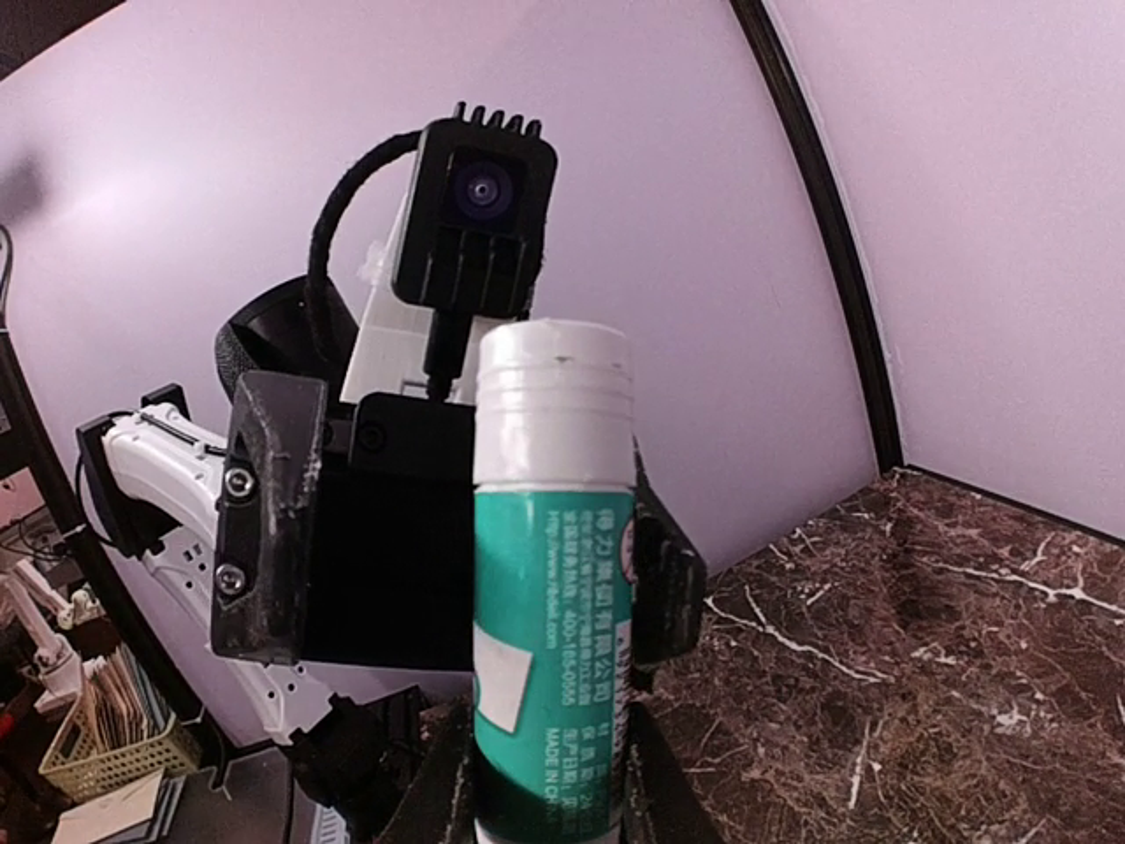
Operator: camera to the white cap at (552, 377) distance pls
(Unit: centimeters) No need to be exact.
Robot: 8 centimeters from the camera.
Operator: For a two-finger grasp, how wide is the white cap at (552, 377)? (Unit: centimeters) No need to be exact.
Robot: The white cap at (552, 377): about 2 centimeters.
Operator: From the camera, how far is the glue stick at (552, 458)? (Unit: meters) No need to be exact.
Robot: The depth is 0.08 meters.
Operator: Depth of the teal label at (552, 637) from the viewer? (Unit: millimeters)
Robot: I'd estimate 77 millimeters.
